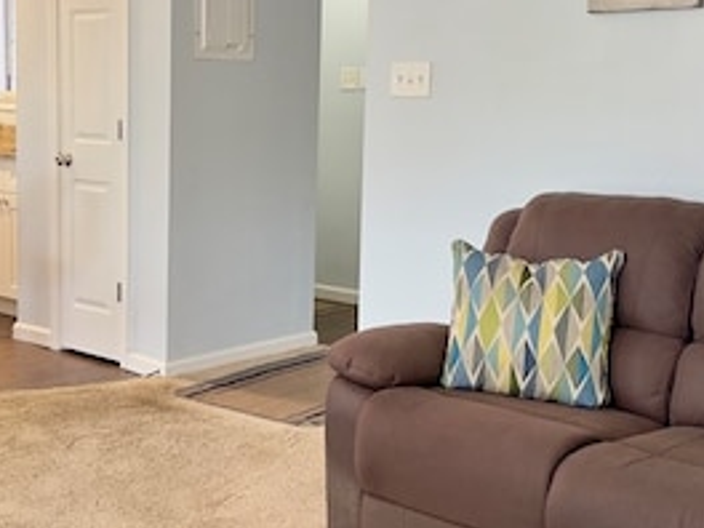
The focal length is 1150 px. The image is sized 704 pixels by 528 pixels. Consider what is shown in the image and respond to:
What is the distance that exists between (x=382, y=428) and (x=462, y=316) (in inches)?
15.9

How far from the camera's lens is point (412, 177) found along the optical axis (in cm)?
414

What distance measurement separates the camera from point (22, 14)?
17.5 ft

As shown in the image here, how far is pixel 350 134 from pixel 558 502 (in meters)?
4.36

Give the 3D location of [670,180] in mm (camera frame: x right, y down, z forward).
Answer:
(949, -256, 3562)

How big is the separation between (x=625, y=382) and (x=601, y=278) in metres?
0.27

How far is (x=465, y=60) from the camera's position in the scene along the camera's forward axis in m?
3.95

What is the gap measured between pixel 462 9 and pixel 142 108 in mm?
1649

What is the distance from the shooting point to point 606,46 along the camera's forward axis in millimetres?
3647

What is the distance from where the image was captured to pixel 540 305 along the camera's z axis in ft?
10.0

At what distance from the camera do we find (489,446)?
2.74 metres

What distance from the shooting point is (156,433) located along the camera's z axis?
4.18m

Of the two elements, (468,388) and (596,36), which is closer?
(468,388)

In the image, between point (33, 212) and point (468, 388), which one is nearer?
point (468, 388)

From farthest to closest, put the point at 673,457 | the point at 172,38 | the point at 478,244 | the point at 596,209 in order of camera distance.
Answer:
the point at 172,38, the point at 478,244, the point at 596,209, the point at 673,457

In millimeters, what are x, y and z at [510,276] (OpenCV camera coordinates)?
(415, 29, 3115)

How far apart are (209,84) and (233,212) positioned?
1.97ft

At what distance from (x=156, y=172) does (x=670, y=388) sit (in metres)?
2.63

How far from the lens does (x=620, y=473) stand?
2560 millimetres

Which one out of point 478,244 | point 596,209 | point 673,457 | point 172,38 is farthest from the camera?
point 172,38

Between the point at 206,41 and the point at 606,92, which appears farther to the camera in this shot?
the point at 206,41

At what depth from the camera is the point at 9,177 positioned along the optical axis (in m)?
6.05

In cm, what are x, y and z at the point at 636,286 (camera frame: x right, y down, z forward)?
(74, 6, 314)
